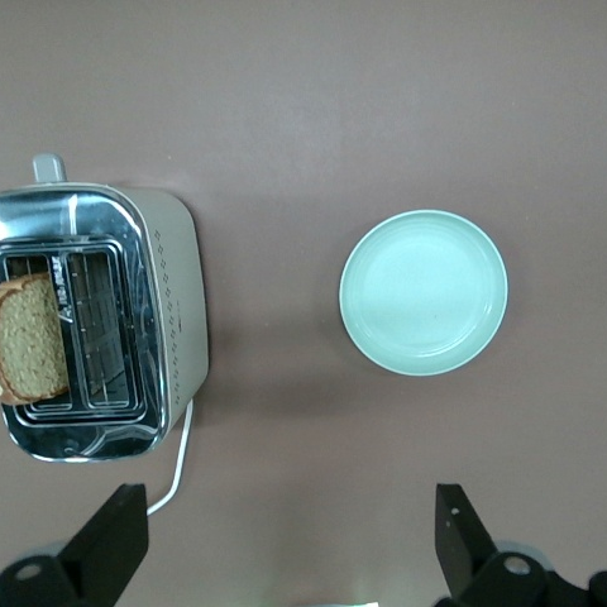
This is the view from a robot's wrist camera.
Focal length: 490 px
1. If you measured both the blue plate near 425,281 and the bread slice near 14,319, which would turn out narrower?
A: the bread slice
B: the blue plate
A
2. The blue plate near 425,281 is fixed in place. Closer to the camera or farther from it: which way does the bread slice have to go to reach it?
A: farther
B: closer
A
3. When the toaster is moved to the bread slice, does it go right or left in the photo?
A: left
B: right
A
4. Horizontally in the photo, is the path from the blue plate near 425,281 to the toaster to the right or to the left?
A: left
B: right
A
